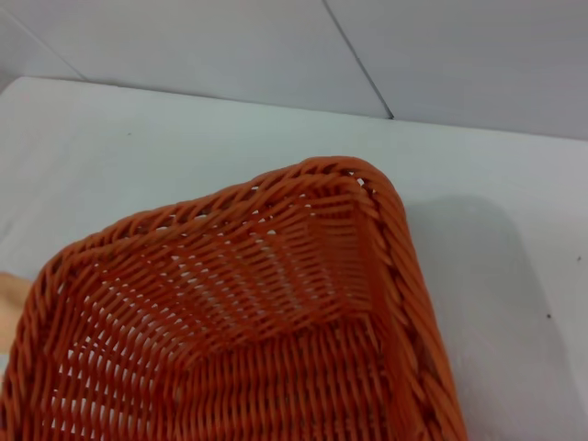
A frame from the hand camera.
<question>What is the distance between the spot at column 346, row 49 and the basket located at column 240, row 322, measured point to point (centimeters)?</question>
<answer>The basket located at column 240, row 322 lies at a distance from the spot at column 346, row 49 of about 16.7 cm.</answer>
